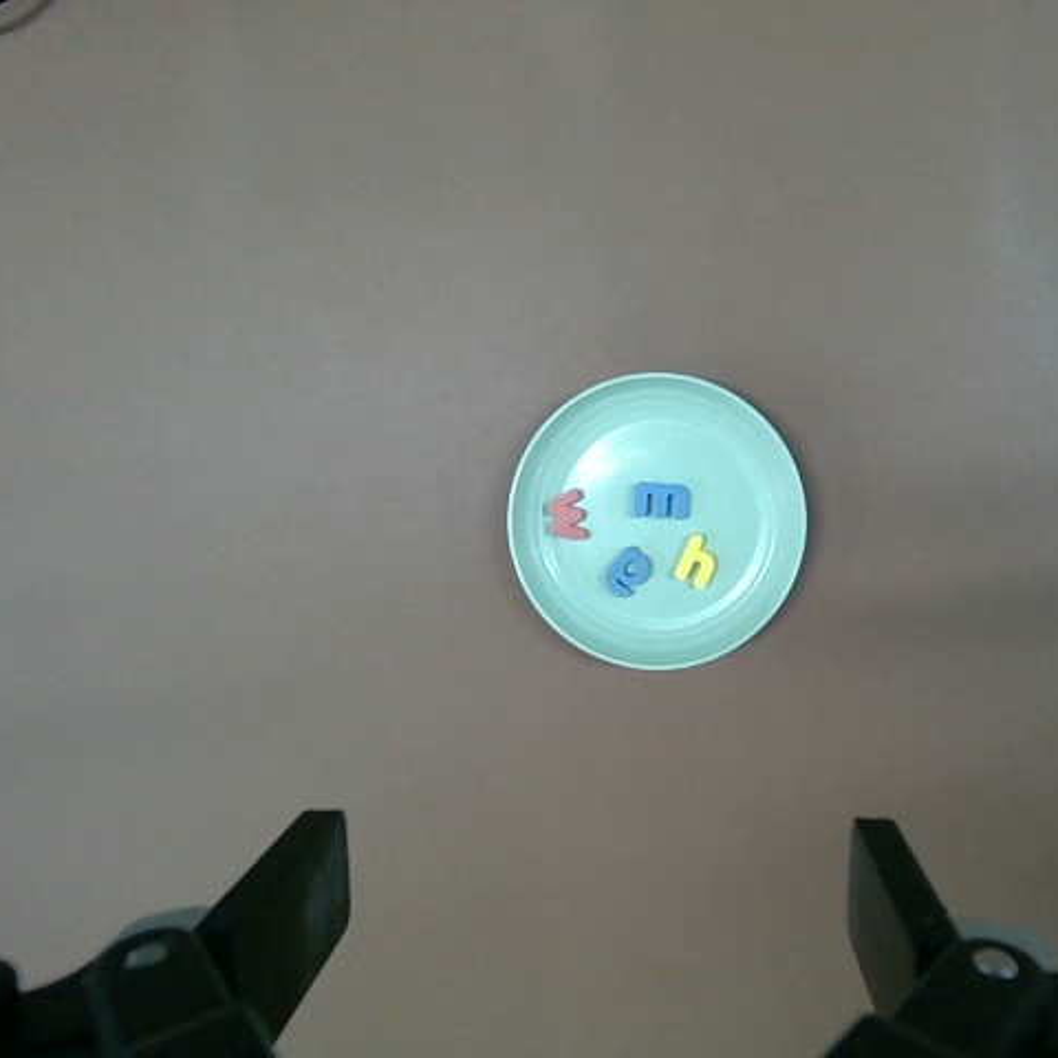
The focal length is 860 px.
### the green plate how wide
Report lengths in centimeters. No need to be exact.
Best guess: 20cm.

